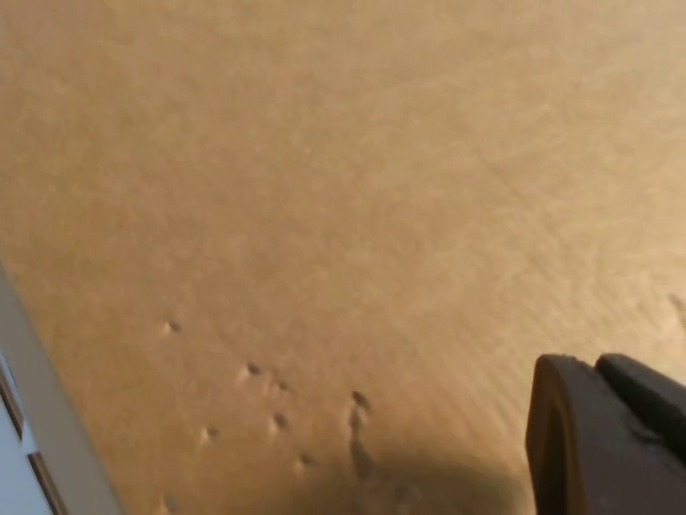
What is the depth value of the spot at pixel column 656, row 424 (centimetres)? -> It's 9.2 cm away.
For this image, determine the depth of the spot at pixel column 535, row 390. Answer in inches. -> About 4.5 in from the camera.
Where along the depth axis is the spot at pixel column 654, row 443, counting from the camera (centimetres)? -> Maybe 8.7 cm.
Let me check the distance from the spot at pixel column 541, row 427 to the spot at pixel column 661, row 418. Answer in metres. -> Around 0.021 m, point to point.
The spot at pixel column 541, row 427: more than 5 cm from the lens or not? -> Yes.
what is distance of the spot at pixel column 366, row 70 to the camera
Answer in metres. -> I'd say 0.190 m.
